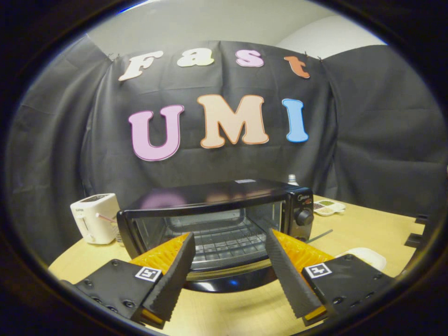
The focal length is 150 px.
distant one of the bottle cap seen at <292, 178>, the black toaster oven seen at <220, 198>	the bottle cap
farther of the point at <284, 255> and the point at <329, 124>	the point at <329, 124>
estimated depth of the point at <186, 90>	71.4 cm
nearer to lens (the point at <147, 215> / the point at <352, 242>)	the point at <147, 215>
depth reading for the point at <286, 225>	23.7 cm
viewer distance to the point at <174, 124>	70.9 cm
